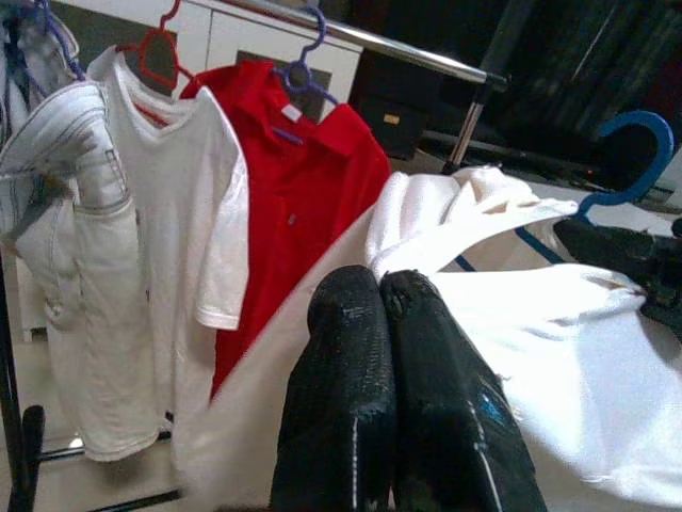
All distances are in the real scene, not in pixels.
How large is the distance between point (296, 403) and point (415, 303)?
0.027 metres

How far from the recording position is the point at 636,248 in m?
0.222

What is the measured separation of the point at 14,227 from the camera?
493 millimetres

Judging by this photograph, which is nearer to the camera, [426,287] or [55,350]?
[426,287]

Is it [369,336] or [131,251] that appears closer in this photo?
[369,336]

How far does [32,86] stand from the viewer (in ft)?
1.528

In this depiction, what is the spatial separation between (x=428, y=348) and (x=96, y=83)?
17.75 inches

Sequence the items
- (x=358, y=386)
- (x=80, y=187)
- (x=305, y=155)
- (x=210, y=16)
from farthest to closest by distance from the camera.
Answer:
(x=210, y=16)
(x=305, y=155)
(x=80, y=187)
(x=358, y=386)

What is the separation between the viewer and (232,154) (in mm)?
479

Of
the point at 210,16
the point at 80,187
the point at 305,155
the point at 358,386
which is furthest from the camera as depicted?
the point at 210,16

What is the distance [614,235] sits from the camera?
0.234 m

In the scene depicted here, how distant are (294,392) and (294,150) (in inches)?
21.38

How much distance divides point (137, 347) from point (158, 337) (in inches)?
2.68

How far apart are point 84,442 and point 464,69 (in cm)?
80.9

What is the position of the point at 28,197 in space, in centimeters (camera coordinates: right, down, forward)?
(-34.9, -6.3, 47.2)

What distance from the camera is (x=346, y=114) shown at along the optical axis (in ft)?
1.846

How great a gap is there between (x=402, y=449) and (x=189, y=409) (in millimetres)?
641

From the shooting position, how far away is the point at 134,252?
0.482 meters

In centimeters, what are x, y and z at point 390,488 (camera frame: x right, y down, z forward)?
(0.6, 3.3, 6.2)

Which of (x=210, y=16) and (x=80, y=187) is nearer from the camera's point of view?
(x=80, y=187)

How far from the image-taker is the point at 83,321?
0.508 meters

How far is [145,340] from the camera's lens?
54.5cm

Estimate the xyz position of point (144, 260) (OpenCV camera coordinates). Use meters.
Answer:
(-0.272, 0.007, 0.583)
